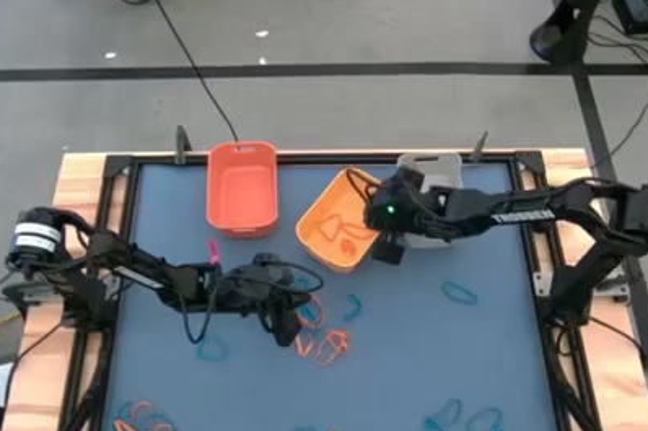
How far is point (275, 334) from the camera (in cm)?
92.1
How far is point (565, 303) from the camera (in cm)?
91.2
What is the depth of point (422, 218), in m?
0.845
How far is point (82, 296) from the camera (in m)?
0.864
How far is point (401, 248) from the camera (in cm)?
99.1
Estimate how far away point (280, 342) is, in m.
0.913
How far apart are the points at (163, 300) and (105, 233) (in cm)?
16.8
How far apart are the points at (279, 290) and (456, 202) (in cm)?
33.9
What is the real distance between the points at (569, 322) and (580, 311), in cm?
3.6
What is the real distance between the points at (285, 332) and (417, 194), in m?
0.326
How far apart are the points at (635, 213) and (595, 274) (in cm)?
16.4
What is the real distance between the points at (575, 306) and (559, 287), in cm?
4.8
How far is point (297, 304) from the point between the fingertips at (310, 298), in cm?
3.9
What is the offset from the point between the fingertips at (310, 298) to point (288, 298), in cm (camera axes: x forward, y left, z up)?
-6.4, 3.8, 0.8
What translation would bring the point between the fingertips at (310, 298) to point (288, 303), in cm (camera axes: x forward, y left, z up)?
-7.2, 3.7, 0.0
